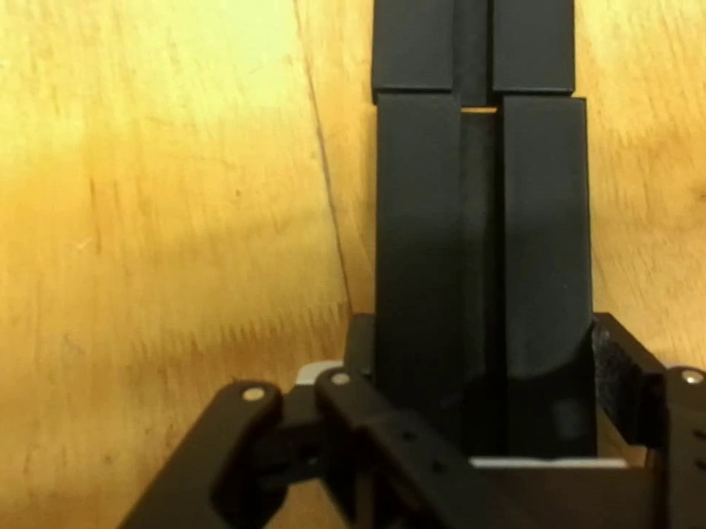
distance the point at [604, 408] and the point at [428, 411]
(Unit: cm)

roughly 5.0 centimetres

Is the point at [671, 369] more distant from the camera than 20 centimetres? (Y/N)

N

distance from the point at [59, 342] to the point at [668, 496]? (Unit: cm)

roughly 17.4 centimetres

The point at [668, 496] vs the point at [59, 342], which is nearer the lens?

the point at [668, 496]

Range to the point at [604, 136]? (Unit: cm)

roughly 17.5 centimetres

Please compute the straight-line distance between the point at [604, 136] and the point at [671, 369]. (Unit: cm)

roughly 8.5 centimetres

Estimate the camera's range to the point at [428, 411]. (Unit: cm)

roughly 15.2 centimetres

